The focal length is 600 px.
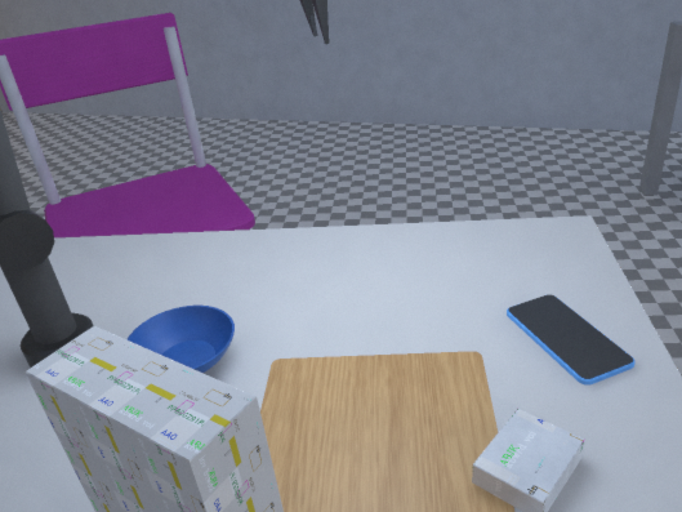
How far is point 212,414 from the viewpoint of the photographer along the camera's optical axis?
1.165 feet

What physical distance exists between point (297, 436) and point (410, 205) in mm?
1822

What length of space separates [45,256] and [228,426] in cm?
43.8

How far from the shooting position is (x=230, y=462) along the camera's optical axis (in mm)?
357

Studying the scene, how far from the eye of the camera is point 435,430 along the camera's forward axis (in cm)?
60.3

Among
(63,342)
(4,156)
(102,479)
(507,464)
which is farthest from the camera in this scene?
(63,342)

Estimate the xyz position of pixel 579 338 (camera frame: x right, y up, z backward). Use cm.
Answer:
(27.6, -9.6, -68.8)

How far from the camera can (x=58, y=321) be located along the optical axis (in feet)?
2.393

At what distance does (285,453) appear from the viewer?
1.959 ft

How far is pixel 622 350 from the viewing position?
26.17 inches

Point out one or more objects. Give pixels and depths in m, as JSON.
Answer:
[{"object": "bowl", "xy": [187, 335], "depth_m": 0.767}, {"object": "phone", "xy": [570, 339], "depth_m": 0.688}, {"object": "box", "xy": [168, 462], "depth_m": 0.344}]

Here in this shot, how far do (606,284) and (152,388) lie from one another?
0.623m

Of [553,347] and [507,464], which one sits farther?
[553,347]

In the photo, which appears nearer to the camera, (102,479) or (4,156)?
(102,479)

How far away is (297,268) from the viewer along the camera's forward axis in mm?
895

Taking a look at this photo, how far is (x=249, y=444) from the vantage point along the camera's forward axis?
0.370 m

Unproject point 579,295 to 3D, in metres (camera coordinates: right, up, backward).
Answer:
(0.309, -0.052, -0.771)

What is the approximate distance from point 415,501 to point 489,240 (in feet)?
1.563
